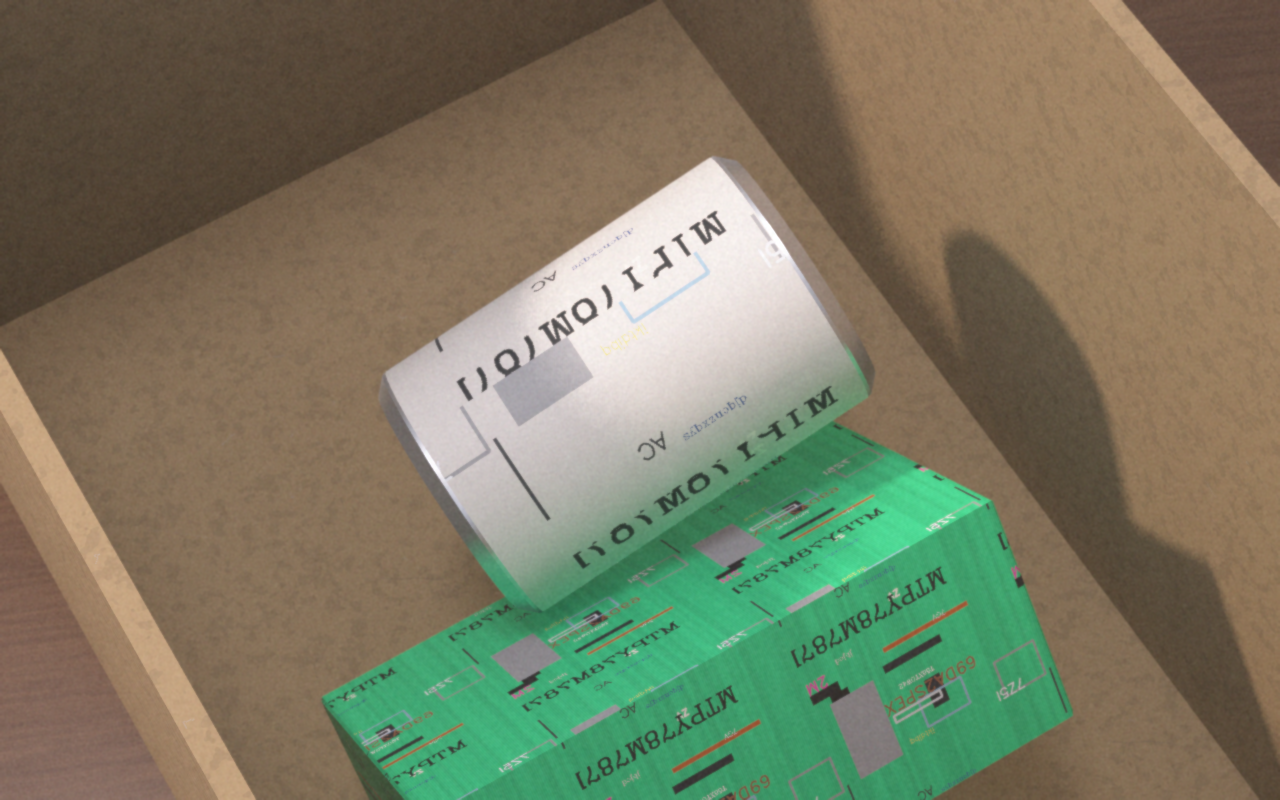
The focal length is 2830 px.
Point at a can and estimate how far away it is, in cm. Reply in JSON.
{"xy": [626, 384], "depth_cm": 69.5}
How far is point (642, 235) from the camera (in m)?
0.71
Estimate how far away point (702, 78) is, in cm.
89.1
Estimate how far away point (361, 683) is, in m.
0.74
